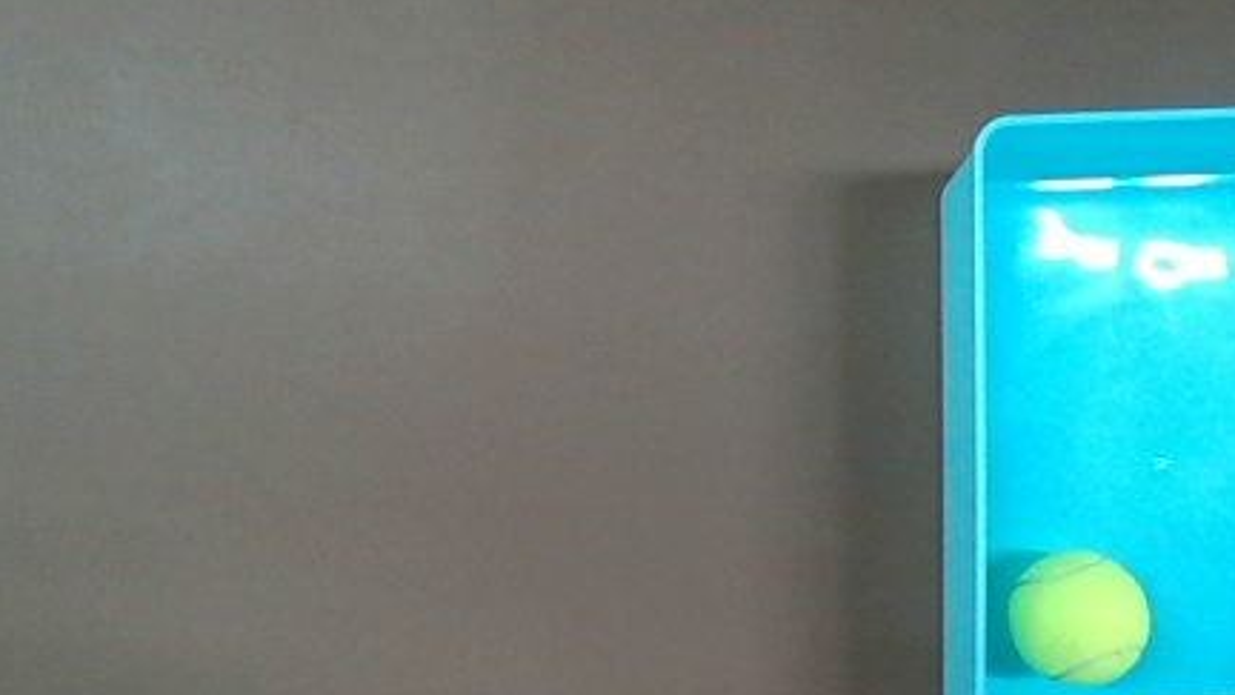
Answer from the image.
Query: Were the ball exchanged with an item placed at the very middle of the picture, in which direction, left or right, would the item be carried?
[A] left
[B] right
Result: [B] right
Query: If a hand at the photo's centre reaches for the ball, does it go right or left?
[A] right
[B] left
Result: [A] right
